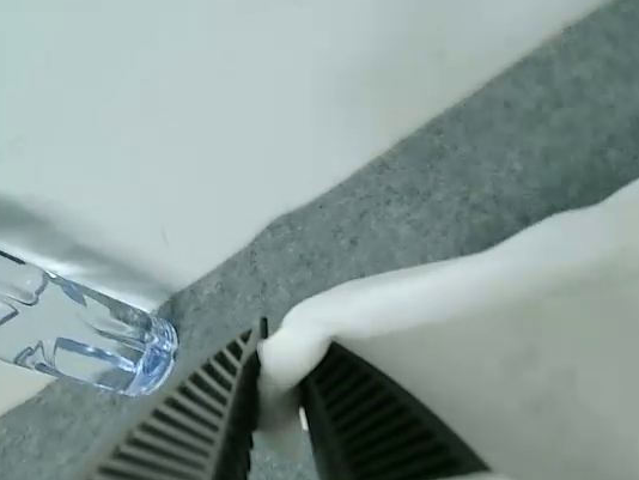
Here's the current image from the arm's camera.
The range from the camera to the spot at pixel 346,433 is 3.1 in.
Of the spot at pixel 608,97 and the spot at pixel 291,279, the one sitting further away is the spot at pixel 291,279.
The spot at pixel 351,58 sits 12.6 in from the camera.
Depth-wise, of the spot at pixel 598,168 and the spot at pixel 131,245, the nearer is the spot at pixel 598,168.
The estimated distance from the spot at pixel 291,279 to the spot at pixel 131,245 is 4.7 in.
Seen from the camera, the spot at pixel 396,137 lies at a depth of 14.8 in.
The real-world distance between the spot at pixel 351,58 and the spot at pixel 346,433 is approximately 10.9 in.
